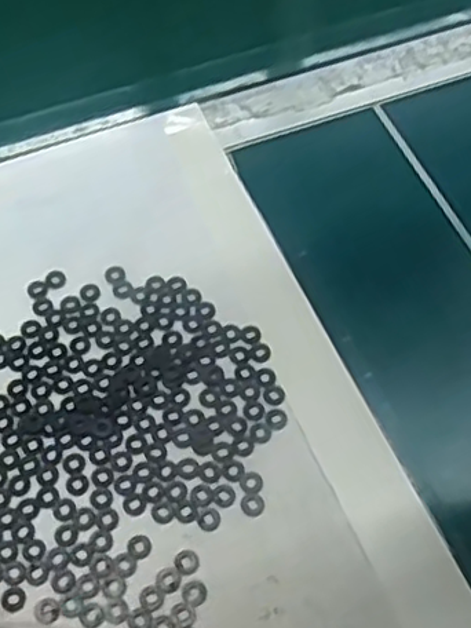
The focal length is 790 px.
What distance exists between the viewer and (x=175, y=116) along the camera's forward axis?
0.464 m

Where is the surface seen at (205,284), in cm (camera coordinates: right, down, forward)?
(-1.6, -1.6, 41.9)

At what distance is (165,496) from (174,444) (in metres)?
0.026

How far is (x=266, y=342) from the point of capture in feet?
1.321

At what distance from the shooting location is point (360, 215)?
0.445 metres

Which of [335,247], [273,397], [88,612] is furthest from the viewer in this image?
[335,247]

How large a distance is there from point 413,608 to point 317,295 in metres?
0.161

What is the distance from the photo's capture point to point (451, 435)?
382mm

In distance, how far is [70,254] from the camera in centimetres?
42.5

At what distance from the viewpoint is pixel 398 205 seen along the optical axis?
1.472 feet

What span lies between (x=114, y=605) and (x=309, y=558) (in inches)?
3.44

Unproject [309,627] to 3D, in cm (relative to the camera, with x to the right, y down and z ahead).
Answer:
(3.1, 13.3, 33.3)

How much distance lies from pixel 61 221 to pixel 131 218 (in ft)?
0.127

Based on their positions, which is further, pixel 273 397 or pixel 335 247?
pixel 335 247

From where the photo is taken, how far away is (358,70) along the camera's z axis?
0.499 meters

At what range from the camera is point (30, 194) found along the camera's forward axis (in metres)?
0.439

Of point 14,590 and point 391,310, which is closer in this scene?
point 14,590

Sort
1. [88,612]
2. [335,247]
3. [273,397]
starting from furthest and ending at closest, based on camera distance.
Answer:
[335,247] > [273,397] > [88,612]

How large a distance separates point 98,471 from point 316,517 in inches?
4.04

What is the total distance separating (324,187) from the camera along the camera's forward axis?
455mm

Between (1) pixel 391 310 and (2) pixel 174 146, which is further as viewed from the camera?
(2) pixel 174 146

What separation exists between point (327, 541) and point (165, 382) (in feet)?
0.354

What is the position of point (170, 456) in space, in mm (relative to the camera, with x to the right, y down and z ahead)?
(-31, 67, 371)
